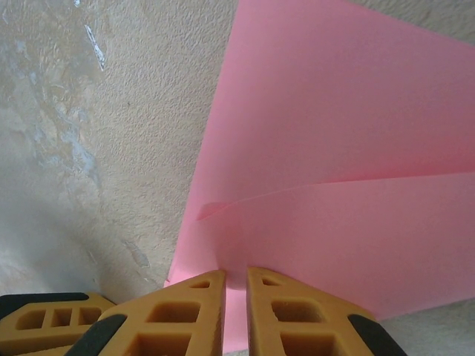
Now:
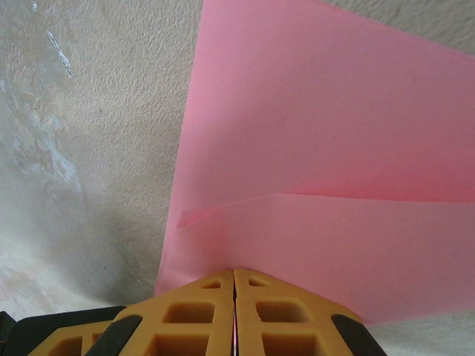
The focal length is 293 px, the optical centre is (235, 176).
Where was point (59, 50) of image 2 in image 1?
[95, 44]
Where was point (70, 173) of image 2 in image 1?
[89, 166]
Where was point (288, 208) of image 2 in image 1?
[308, 202]
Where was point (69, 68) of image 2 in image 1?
[102, 62]
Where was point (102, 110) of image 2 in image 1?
[130, 103]
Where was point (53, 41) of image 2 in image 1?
[91, 36]
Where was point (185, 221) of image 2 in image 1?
[201, 216]
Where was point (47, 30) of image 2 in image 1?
[86, 25]
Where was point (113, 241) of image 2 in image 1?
[124, 237]
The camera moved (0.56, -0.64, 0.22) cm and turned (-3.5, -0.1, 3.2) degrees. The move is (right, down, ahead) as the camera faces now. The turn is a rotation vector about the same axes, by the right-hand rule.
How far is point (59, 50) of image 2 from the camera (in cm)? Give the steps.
In image 1: (95, 44)
Lens distortion: small
With the camera's turn undone = (95, 44) rotated by (3.5, 0.1, -3.2) degrees = (84, 30)
Parallax in x = 84 - 59 = 25 px
Pixels from centre = 84 - 235 = -151 px
Depth = (focal length * move right - pixels from centre * move ahead) / parallax = (293 * 0.56 - (-151) * 0.22) / 25 = (164.08 - (-33.22)) / 25 = 197.3 / 25 = 7.9 cm
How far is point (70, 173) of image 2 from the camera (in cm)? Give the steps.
In image 1: (89, 166)
Lens distortion: small
With the camera's turn undone = (89, 166) rotated by (3.5, 0.1, -3.2) degrees = (88, 156)
Parallax in x = 88 - 70 = 18 px
Pixels from centre = 88 - 235 = -147 px
Depth = (focal length * move right - pixels from centre * move ahead) / parallax = (293 * 0.56 - (-147) * 0.22) / 18 = (164.08 - (-32.34)) / 18 = 196.42 / 18 = 10.9 cm
